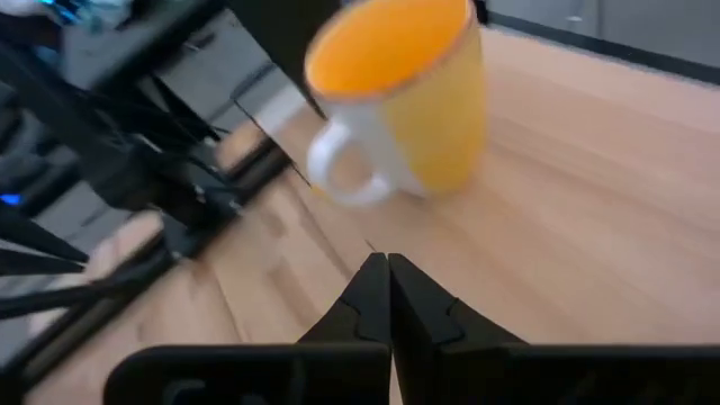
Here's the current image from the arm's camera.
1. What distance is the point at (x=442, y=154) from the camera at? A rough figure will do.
Approximately 8 in.
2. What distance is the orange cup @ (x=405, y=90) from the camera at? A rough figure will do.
Approximately 6 in.
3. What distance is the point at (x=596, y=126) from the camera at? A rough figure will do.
Approximately 9 in.
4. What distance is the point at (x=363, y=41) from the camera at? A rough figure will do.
Approximately 8 in.
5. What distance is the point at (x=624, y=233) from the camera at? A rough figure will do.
Approximately 7 in.
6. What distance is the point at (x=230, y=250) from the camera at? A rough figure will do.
Approximately 20 in.
